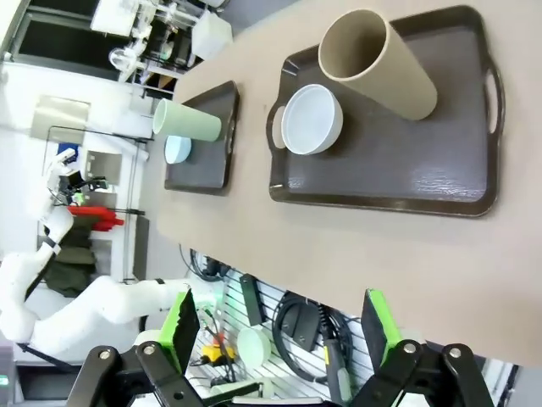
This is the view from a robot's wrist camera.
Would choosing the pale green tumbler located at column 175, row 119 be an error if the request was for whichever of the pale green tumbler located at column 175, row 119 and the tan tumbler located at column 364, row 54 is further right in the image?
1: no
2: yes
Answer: 2
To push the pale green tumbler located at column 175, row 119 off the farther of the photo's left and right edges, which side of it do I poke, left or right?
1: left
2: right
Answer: 1
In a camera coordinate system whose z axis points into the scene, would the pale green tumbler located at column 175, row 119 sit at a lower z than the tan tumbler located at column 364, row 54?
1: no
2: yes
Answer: 1
